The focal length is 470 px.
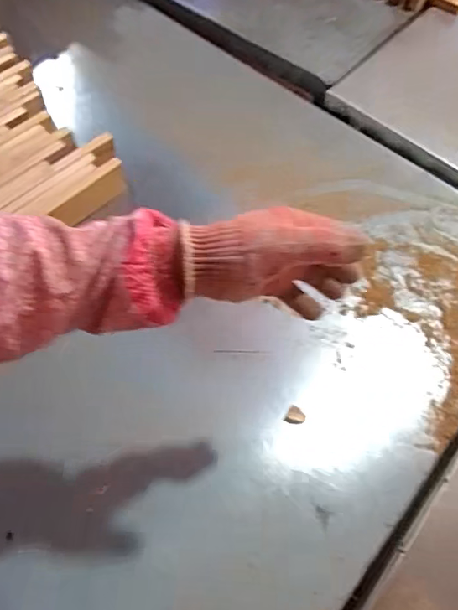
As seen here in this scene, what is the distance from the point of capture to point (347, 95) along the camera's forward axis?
0.913 metres

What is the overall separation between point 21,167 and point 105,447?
0.471 meters

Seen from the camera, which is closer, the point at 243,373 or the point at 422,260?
the point at 243,373

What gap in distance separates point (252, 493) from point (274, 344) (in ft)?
0.658

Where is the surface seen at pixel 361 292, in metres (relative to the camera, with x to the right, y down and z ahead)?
(0.201, -0.020, 0.712)

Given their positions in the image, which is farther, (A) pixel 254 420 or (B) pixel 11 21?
(B) pixel 11 21

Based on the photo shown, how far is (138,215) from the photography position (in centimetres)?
35.0

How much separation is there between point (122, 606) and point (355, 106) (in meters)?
0.871

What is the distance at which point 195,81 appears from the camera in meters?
0.960

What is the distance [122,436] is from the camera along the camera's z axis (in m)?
0.572

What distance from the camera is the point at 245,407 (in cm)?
61.7

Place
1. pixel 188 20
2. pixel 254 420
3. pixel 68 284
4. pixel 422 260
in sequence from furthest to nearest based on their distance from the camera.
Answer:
pixel 188 20, pixel 422 260, pixel 254 420, pixel 68 284

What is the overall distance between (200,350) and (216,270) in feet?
1.044

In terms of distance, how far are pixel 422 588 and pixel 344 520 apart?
0.102 meters

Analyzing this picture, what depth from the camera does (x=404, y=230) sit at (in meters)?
0.773

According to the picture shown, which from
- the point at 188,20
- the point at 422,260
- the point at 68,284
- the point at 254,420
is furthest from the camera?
the point at 188,20

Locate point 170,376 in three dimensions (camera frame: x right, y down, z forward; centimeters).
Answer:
(-7.7, 9.5, 62.3)

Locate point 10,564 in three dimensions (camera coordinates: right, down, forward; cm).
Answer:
(-24.6, 29.2, 52.9)

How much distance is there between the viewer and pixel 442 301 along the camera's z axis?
2.323ft

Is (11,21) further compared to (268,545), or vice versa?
(11,21)

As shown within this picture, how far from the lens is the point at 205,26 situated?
102.1cm

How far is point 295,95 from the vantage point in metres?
0.922

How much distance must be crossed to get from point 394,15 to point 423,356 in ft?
2.579
